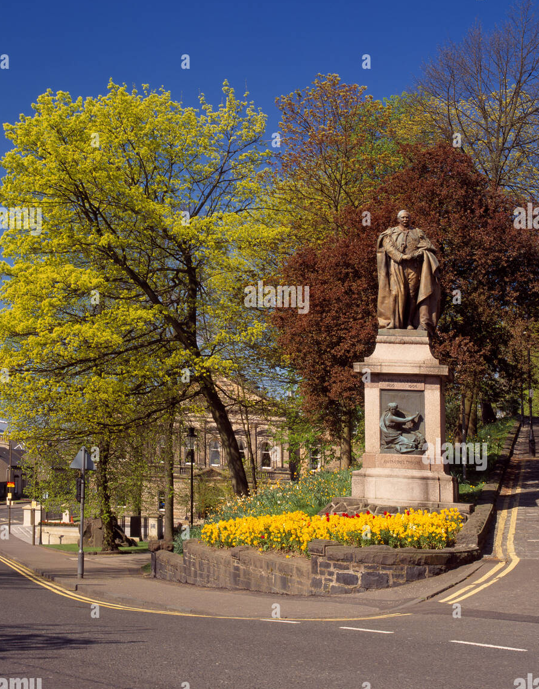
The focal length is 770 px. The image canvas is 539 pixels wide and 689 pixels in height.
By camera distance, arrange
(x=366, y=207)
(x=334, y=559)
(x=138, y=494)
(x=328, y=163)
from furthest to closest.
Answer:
(x=138, y=494) > (x=328, y=163) > (x=366, y=207) > (x=334, y=559)

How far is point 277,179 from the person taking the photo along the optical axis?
3237cm

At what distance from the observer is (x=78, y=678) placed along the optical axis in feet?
21.0

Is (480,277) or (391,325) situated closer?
(391,325)

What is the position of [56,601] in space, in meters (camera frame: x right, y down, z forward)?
(-3.78, 4.55, 13.76)

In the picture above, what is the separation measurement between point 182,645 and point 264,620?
237 cm

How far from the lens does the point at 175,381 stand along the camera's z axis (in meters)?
22.5

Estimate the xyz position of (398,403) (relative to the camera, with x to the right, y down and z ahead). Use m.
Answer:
(2.65, 1.22, 15.81)

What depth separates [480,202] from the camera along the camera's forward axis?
73.8ft

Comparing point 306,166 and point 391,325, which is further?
point 306,166

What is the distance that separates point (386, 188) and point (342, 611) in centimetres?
1675

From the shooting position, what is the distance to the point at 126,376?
70.5 ft

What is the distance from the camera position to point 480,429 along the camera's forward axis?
3442 centimetres

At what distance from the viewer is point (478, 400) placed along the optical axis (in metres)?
31.0

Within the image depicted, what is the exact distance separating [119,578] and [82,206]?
1038cm

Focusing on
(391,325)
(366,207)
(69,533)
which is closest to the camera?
(391,325)

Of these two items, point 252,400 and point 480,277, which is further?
point 252,400

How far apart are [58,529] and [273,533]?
47283 mm

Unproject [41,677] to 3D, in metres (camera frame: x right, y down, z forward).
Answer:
(-1.86, 2.72, 6.36)

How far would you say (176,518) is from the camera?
58627 mm

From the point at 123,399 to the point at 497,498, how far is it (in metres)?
10.1

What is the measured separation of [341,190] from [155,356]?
39.2ft

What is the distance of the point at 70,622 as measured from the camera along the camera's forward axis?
33.6ft
